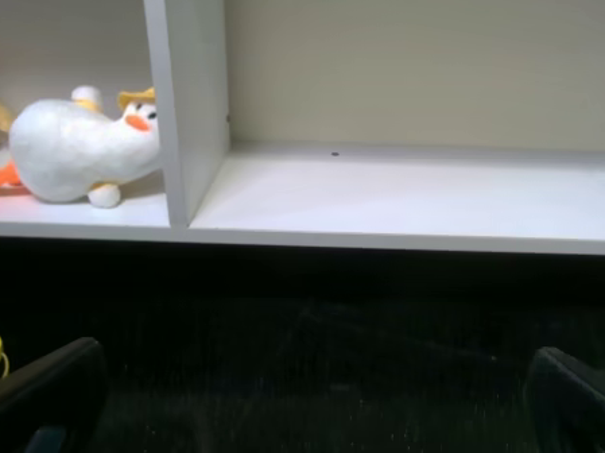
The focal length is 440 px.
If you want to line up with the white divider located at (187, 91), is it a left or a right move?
Left
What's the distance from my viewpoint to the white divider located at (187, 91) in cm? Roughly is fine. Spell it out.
Thirty-one centimetres
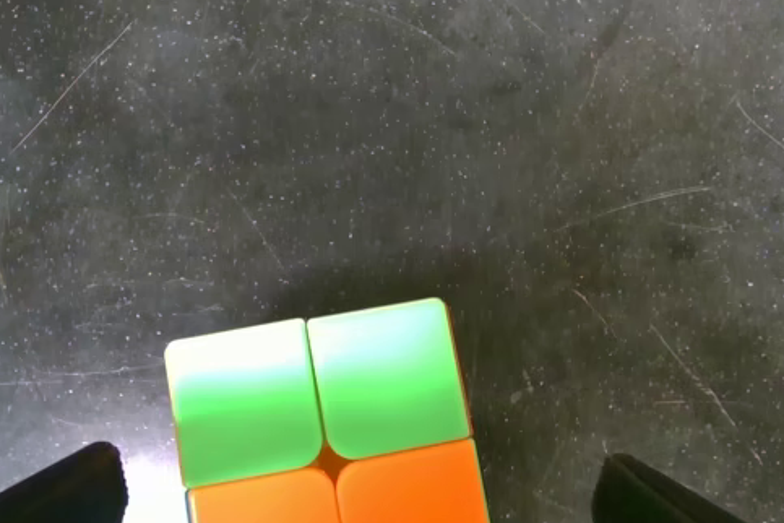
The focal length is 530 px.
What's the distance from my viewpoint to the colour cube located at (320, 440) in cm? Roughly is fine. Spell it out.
Nine centimetres
